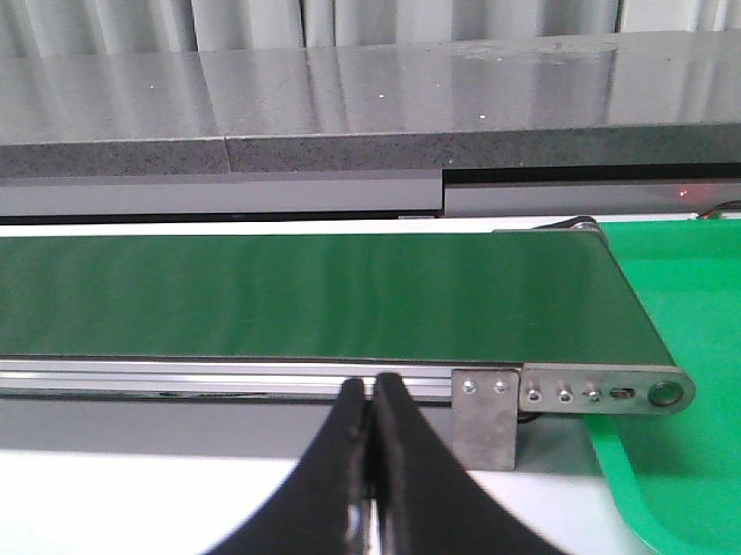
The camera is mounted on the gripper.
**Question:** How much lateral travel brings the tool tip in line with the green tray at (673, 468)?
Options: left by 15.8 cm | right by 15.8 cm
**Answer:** right by 15.8 cm

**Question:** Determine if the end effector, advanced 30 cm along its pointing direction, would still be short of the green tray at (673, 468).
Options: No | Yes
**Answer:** No

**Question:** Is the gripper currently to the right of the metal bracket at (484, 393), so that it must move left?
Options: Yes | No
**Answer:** No

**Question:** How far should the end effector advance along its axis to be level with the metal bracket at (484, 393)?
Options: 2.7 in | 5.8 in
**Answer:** 5.8 in

